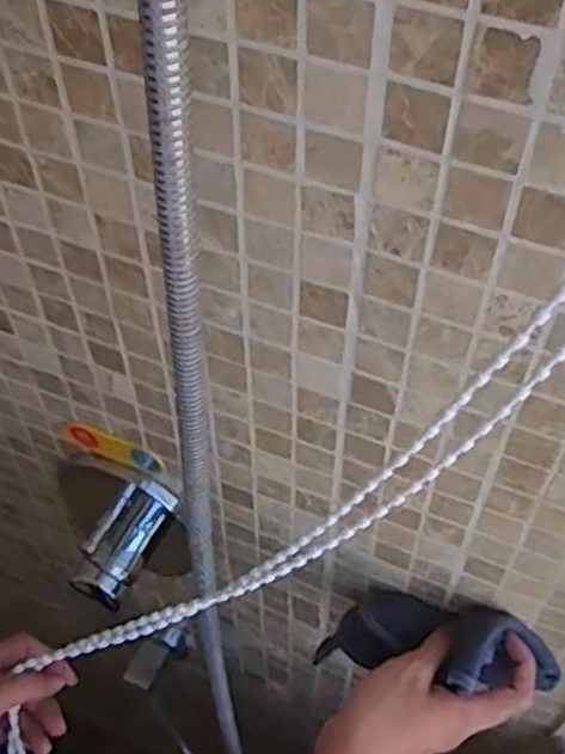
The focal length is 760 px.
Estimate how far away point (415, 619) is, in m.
0.502
